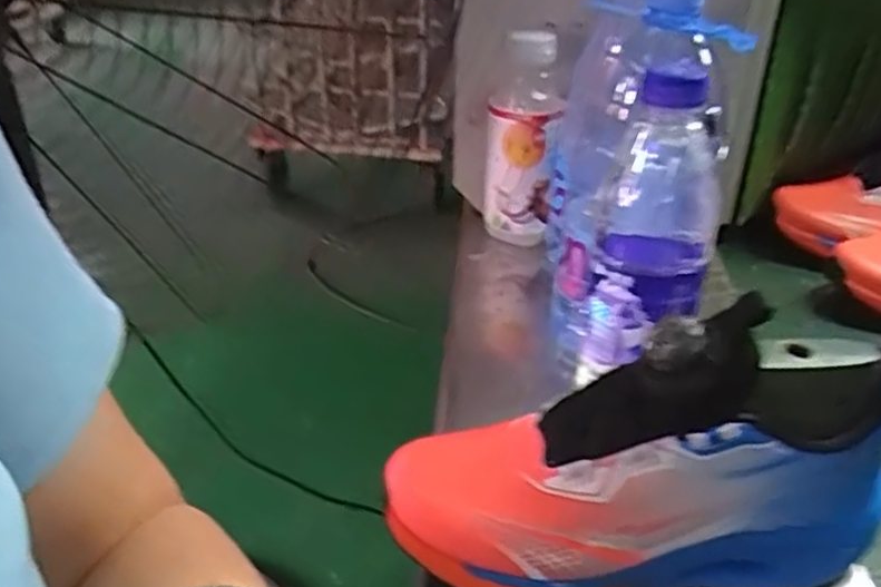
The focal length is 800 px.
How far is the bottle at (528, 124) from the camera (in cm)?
70.1
